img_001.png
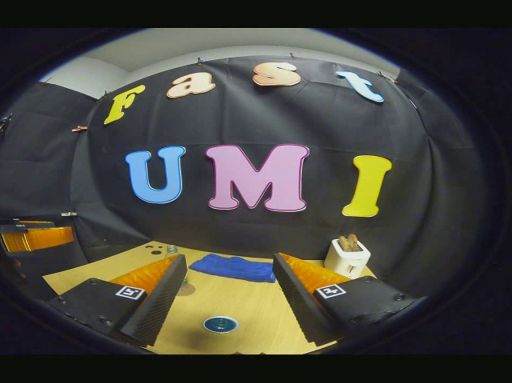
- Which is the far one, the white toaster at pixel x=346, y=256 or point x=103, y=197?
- point x=103, y=197
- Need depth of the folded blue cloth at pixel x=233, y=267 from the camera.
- 67.0 cm
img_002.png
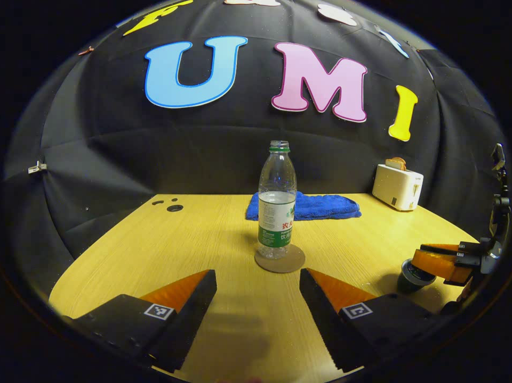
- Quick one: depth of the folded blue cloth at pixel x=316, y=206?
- 47.2 cm
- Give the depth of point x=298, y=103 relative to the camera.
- 44.3 cm
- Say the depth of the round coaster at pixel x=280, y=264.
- 28.1 cm
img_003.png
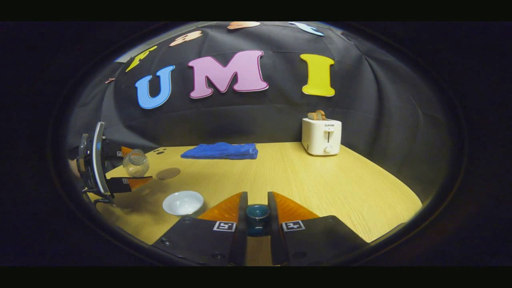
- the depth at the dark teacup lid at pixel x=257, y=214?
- 9.7 cm
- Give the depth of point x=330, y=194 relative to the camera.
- 25.2 cm
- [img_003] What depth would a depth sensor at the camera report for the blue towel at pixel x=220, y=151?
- 55.9 cm
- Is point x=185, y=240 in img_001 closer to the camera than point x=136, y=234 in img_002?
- no
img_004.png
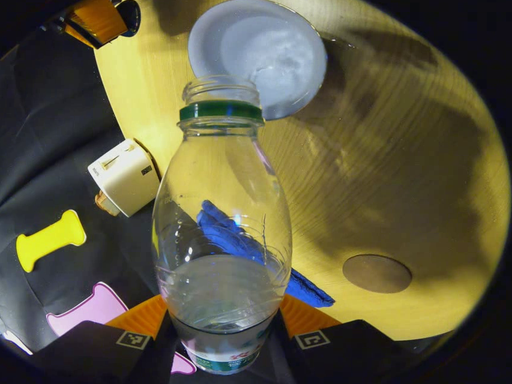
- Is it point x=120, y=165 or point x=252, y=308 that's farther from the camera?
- point x=120, y=165
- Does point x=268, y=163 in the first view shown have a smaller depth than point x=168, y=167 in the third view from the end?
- no
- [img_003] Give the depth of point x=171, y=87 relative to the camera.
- 51.5 cm
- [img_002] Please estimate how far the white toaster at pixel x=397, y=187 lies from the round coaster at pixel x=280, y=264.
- 54.2 cm
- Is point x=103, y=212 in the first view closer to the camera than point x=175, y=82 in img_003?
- no
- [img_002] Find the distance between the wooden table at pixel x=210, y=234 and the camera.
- 37.4 cm
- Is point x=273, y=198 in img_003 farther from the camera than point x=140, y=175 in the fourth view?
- no
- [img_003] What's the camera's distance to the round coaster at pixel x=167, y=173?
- 38.7 cm
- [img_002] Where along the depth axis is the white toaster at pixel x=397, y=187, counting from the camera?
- 47.0 cm
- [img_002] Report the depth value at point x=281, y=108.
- 44.8 cm
